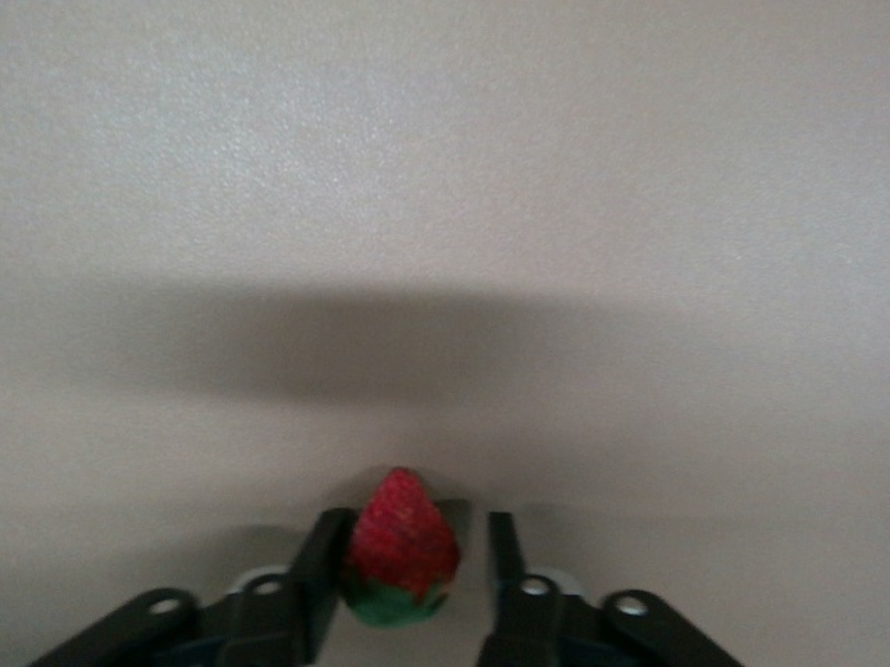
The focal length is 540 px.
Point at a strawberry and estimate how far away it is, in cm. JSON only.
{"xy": [401, 546], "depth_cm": 12.8}
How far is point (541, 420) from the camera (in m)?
0.155
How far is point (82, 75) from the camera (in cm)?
12.1
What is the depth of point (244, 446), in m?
0.142
